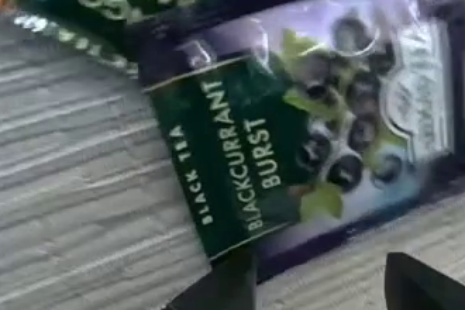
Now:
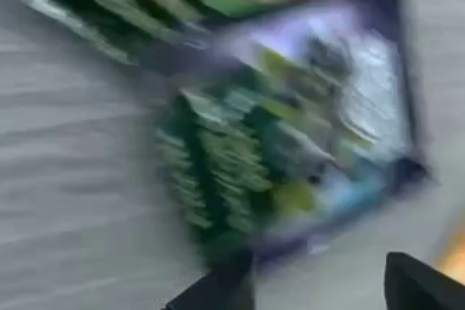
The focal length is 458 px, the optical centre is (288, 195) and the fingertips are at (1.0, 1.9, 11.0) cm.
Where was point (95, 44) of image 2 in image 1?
[94, 56]
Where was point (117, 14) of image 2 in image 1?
[115, 20]
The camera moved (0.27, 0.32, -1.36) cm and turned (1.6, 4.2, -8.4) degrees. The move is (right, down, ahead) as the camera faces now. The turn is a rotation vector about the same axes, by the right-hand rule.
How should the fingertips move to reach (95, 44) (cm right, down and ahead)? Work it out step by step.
In image 1: (94, 56)
Lens distortion: small
Corrected for the turn = (94, 56) rotated by (-1.6, -4.2, 8.4) degrees = (78, 36)
Shift in x = 78 - 95 = -17 px
Pixels from centre = 78 - 288 = -210 px
Depth = (focal length * move right - pixels from centre * move ahead) / shift = (458 * 0.27 - (-210) * (-1.36)) / (-17) = (123.66 - 285.6) / (-17) = -161.94 / (-17) = 9.5 cm
Right of the camera = (x - centre x) * depth / focal length = (95 - 288) * 9.5 / 458 = -4.0 cm
Down from the camera = (y - centre y) * depth / focal length = (44 - 195) * 9.5 / 458 = -3.1 cm
From the fingertips = (right, down, depth) - fingertips = (-4.0, -3.1, 9.5) - (1.0, 1.9, 11.0) = (-5.0, -5.0, -1.5) cm
Would the fingertips close on that exact spot? no
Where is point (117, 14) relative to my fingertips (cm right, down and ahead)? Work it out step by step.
In image 1: (115, 20)
Lens distortion: small
Corrected for the turn = (115, 20) rotated by (-1.6, -4.2, 8.4) degrees = (105, 4)
Shift in x = 105 - 117 = -12 px
Pixels from centre = 105 - 288 = -183 px
Depth = (focal length * move right - pixels from centre * move ahead) / shift = (458 * 0.27 - (-183) * (-1.36)) / (-12) = (123.66 - 248.88) / (-12) = -125.22 / (-12) = 10.4 cm
Right of the camera = (x - centre x) * depth / focal length = (117 - 288) * 10.4 / 458 = -3.9 cm
Down from the camera = (y - centre y) * depth / focal length = (14 - 195) * 10.4 / 458 = -4.1 cm
From the fingertips = (right, down, depth) - fingertips = (-3.9, -4.1, 10.4) - (1.0, 1.9, 11.0) = (-4.9, -6.0, -0.6) cm
Would the fingertips close on that exact spot? no
